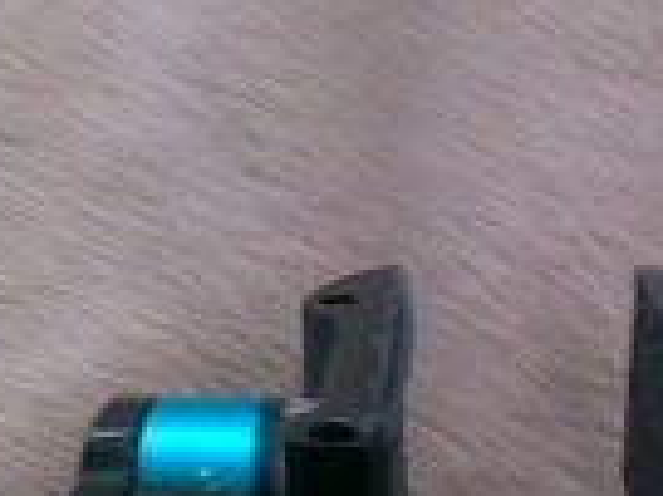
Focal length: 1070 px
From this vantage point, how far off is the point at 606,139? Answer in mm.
approx. 163 mm
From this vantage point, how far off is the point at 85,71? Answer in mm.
approx. 172 mm
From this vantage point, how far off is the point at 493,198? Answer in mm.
approx. 156 mm
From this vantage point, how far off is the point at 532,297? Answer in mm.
approx. 145 mm
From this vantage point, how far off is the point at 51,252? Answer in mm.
approx. 151 mm
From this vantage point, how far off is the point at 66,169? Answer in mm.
approx. 160 mm
